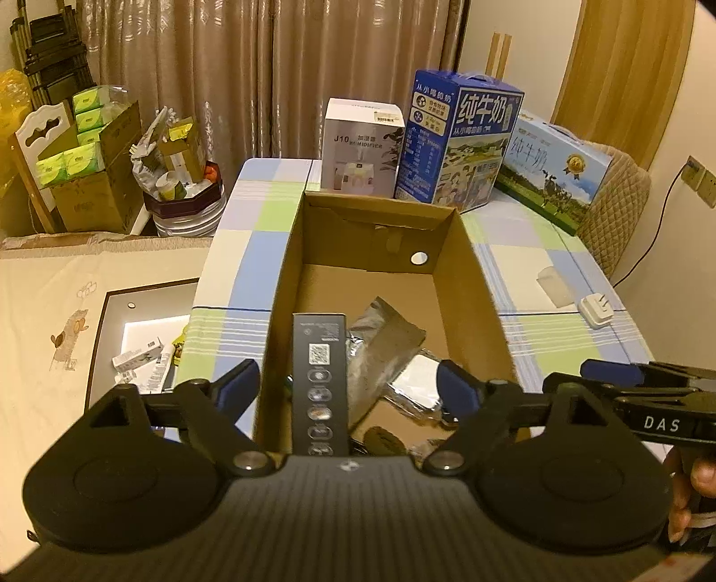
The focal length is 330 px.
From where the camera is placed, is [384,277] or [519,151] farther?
[519,151]

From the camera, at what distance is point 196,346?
39.2 cm

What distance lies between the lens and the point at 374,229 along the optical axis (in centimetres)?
46.1

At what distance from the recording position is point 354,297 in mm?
477

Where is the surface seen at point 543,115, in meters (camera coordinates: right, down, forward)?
(0.536, -0.463, 0.725)

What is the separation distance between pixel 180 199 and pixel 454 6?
139.2cm

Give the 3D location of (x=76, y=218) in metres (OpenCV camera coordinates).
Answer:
(-0.964, -0.229, 0.869)

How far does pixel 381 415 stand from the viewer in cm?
35.5

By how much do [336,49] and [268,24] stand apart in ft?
1.082

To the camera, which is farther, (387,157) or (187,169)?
(187,169)

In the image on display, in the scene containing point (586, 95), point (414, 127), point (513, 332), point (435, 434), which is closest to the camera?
point (435, 434)

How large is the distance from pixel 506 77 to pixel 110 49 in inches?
71.17

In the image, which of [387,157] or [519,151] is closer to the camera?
[387,157]

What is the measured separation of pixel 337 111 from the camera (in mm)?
518

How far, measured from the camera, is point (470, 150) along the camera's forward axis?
1.745 ft

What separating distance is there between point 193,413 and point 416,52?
160.7cm

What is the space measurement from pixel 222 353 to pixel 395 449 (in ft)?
0.774

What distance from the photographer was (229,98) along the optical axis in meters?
1.369

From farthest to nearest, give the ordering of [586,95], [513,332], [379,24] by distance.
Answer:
[379,24]
[586,95]
[513,332]

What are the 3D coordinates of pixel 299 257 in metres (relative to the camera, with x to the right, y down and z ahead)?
(-0.069, -0.035, 0.452)

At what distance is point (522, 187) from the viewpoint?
719mm

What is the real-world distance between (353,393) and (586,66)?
93.5 centimetres

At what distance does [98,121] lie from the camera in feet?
2.943
